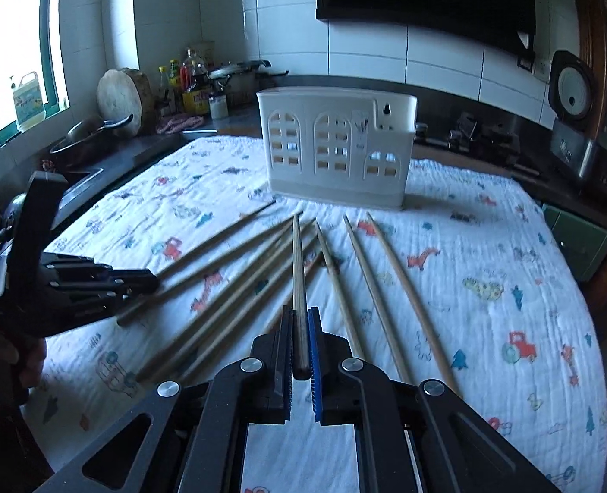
depth of the loose chopsticks @ (366, 274) 9.4in.
I want to know how far the round chopping board @ (122, 98) is from the camera. 26.8in.
Is the wok @ (86, 133) more in the foreground than the holder @ (335, 148)? Write 1 for yes and 0 for no. 0
Is the spot at pixel (387, 227) less than 30in away from where the picture was taken? Write 1 for yes and 0 for no. 1
